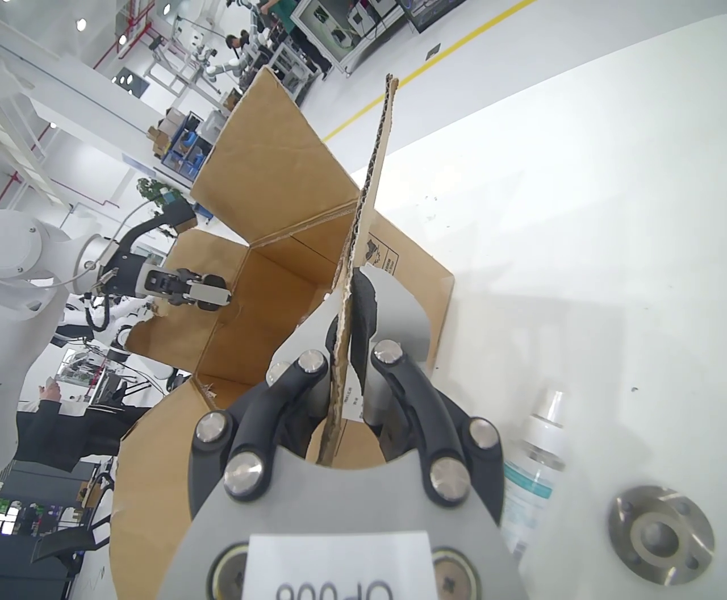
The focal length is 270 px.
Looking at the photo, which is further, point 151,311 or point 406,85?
point 406,85

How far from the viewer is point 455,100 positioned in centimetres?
153.9

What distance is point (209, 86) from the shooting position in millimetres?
4794

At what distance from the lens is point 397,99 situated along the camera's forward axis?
2.064 metres

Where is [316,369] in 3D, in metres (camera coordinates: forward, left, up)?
(0.082, 0.011, -0.024)

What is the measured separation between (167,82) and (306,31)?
3912mm

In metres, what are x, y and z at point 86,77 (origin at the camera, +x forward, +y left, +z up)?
(4.574, 4.990, 3.979)

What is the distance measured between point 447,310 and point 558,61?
1531 millimetres

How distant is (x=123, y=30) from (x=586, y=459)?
8841mm

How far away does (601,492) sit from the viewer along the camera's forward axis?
0.167 meters

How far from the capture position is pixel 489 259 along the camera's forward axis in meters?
0.306

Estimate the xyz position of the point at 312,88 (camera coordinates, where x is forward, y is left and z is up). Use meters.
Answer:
(4.435, 0.684, 3.354)

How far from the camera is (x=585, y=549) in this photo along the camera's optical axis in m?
0.160

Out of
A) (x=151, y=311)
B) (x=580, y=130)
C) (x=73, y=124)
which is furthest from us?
(x=73, y=124)

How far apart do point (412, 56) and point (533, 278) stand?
276.1 centimetres

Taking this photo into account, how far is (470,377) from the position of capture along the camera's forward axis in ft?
0.885

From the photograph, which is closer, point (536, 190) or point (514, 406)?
point (514, 406)

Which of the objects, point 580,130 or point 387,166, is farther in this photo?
point 387,166

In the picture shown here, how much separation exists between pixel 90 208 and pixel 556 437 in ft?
30.034

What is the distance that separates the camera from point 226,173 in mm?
294

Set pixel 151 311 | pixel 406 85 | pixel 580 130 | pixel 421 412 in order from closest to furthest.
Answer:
pixel 421 412, pixel 580 130, pixel 151 311, pixel 406 85

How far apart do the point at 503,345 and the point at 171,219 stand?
1.412ft

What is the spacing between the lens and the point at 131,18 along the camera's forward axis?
492.6cm
